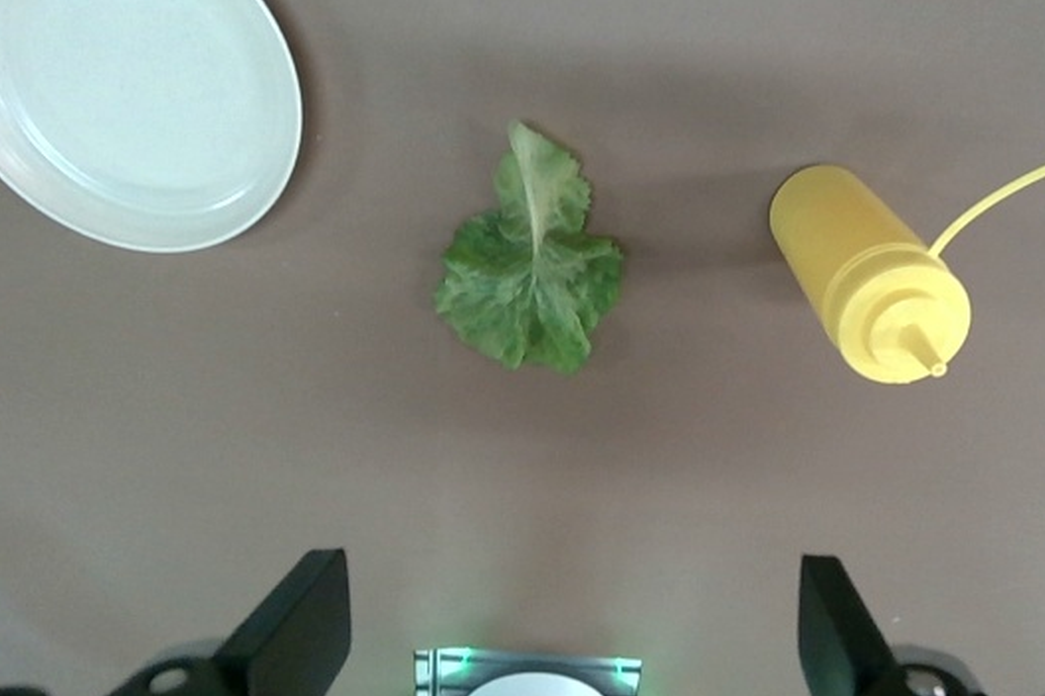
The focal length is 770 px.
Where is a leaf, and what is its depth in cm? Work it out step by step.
Pixel: (529, 283)
Edges: (489, 357), (582, 178)
Apparent span = sqrt((582 - 489)^2 + (357 - 178)^2) = 202 px
True span: about 13.9 cm
Depth = focal length * true span / apparent span = 770 * 13.9 / 202 = 53.0 cm
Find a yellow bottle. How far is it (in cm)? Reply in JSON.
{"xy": [879, 287], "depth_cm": 34.1}
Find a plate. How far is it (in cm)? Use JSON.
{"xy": [149, 95], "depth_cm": 45.2}
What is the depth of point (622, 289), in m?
0.522
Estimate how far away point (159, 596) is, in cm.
62.7
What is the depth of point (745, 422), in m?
0.570
